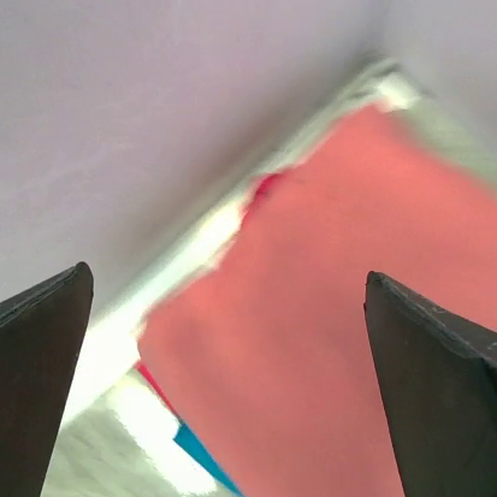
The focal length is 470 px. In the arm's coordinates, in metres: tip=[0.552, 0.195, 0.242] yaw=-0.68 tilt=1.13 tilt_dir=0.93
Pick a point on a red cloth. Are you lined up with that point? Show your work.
Red cloth: at (256, 353)
Spot straight below the gripper: (256, 312)
Gap right in the picture: about 0.000 m
Gap up in the picture: about -0.024 m
Picture right, in the arm's axes = (cos(yaw), sin(yaw)) = (cos(-0.68), sin(-0.68)) = (0.778, -0.629)
Picture up, in the arm's axes = (-sin(yaw), cos(yaw)) = (0.629, 0.778)
Move = gap right * picture right + gap up * picture up = 0.000 * (0.778, -0.629) + (-0.024) * (0.629, 0.778) = (-0.015, -0.019) m
Target = tip + move = (0.552, 0.195) + (-0.015, -0.019) = (0.537, 0.176) m
Distance to move = sqrt((-0.015)^2 + (-0.019)^2) = 0.024 m
Lined up (within 0.02 m)? 0.024 >= 0.02, so no
